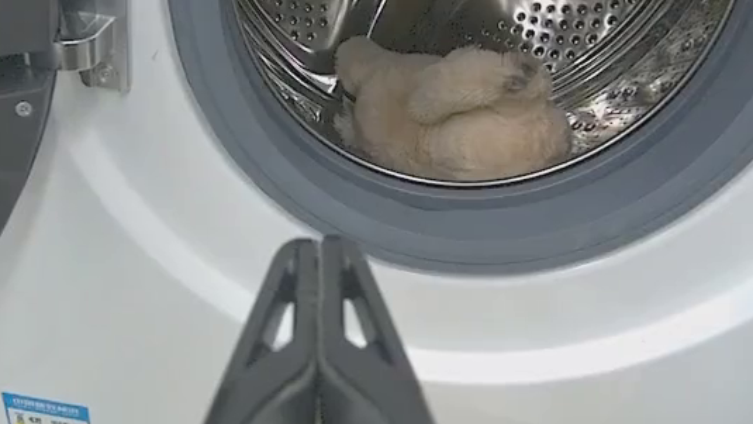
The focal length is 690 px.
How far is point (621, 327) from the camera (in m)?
0.45
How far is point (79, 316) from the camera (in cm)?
47.2
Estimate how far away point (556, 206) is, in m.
0.45
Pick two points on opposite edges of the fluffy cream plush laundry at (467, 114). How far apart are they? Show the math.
Real size ≈ 20.1 cm
Edge pixels: (352, 104), (568, 123)
Size in pixels = √((568 - 352)² + (123 - 104)²) = 217 px
